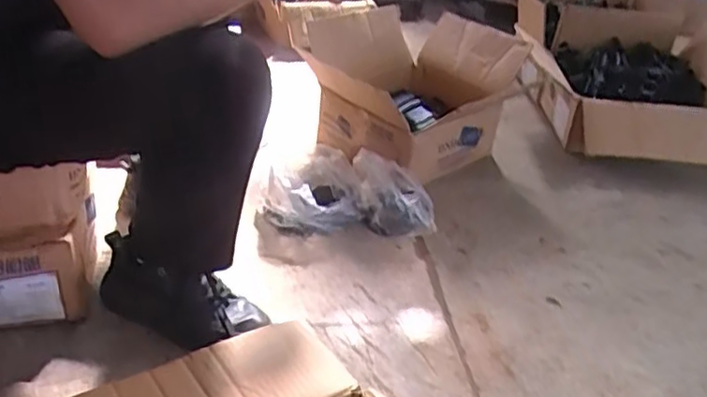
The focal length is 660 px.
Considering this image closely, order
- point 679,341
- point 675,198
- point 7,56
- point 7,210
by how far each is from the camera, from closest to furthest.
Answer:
point 7,56 < point 7,210 < point 679,341 < point 675,198

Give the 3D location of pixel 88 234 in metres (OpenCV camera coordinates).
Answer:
(-0.408, 0.055, 1.020)

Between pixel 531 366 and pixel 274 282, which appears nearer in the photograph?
pixel 531 366

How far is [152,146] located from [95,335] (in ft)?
1.112

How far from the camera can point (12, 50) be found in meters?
0.722

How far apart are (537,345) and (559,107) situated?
0.826 metres

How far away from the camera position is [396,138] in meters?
1.357

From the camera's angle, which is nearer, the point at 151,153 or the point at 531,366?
the point at 151,153

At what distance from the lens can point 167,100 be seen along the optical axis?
687 millimetres

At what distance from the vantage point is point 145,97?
69.1 cm

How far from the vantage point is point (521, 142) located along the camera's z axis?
1627 mm

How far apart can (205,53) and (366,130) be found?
727 millimetres

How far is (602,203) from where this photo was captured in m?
1.398

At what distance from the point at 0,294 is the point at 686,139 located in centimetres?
138.5

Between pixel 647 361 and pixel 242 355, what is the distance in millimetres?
627

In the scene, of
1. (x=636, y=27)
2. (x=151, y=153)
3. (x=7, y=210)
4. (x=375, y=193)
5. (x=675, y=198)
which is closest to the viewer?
(x=151, y=153)

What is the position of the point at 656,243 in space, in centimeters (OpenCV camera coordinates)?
(58.7, 8.8, 128.7)

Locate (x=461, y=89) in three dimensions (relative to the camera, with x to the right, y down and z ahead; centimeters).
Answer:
(25.6, -25.9, 157.5)

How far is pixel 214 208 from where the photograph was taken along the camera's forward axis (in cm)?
83.7

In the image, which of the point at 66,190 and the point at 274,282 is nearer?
the point at 66,190

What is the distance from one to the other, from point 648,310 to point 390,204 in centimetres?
47.3

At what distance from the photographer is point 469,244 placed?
1209 mm

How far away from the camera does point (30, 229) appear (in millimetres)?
913
